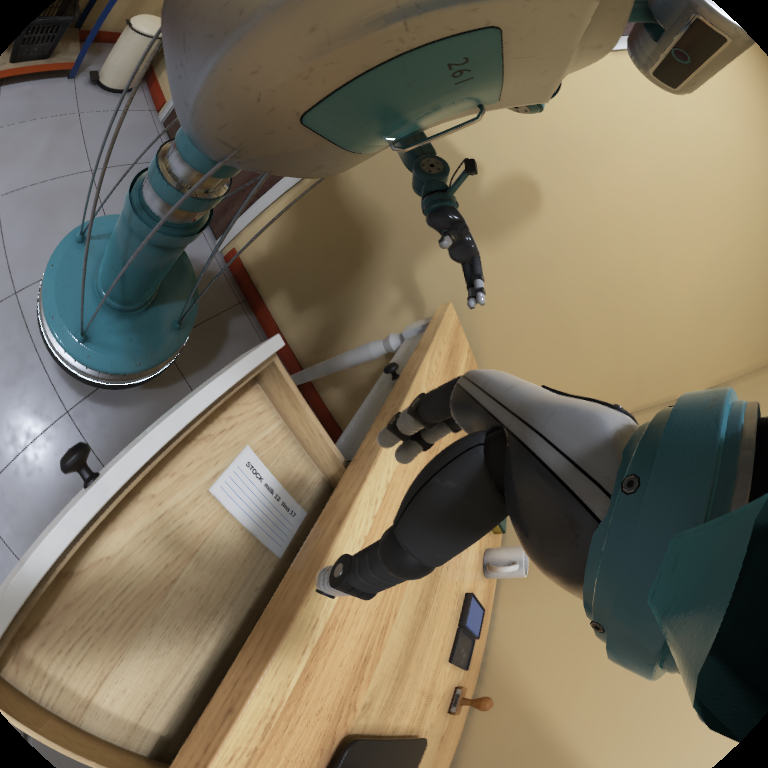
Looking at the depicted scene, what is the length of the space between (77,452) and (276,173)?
1.056 feet

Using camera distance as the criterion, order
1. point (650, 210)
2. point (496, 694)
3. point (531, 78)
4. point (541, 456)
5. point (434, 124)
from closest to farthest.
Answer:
1. point (541, 456)
2. point (531, 78)
3. point (434, 124)
4. point (496, 694)
5. point (650, 210)

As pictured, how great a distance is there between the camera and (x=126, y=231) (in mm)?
332

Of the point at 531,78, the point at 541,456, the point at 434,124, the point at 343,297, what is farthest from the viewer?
the point at 343,297

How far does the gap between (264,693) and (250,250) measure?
1270 mm

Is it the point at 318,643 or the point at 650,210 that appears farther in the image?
the point at 650,210

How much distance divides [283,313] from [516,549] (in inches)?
44.12

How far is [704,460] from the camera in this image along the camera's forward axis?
26 millimetres

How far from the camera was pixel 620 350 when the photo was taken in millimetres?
791

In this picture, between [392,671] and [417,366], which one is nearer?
[392,671]

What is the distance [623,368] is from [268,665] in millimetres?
1154

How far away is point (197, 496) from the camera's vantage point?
260mm

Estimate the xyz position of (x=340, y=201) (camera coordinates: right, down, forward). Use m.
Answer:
(-0.140, -0.588, 0.853)

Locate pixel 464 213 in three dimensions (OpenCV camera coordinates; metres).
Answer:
(0.233, -0.493, 0.765)

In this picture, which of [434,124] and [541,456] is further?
[434,124]

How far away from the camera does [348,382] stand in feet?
4.031

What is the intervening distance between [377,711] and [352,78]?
24.24 inches

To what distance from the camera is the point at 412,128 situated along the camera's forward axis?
0.926ft

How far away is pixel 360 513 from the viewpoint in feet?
0.959

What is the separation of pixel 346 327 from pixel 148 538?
96.8 centimetres

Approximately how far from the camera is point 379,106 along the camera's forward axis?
19.8 centimetres

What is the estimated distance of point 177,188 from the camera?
29.5cm

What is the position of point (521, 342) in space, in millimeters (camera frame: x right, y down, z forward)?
(445, -134, 911)
